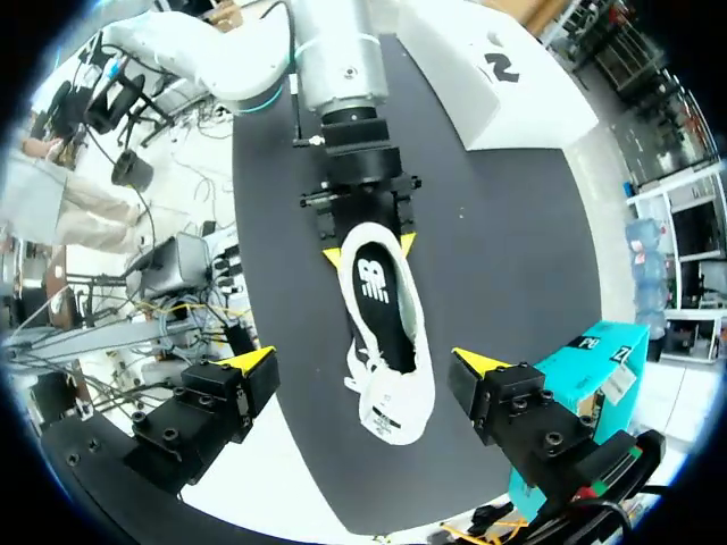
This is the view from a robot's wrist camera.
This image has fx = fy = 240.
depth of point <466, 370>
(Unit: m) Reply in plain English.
Point <466, 370> appears at a camera distance of 0.091 m.
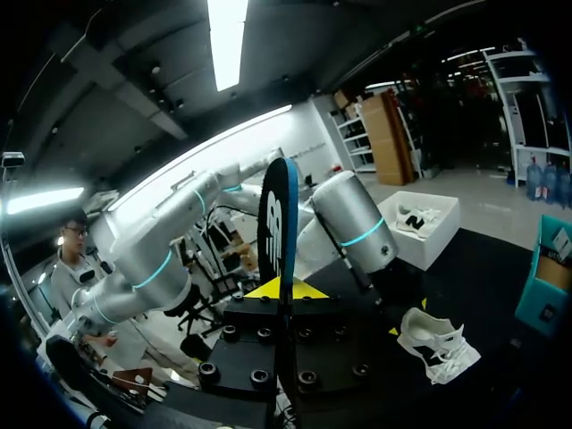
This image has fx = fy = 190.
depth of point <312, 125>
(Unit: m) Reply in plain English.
Point <312, 125> appears at a camera distance of 4.833 m.
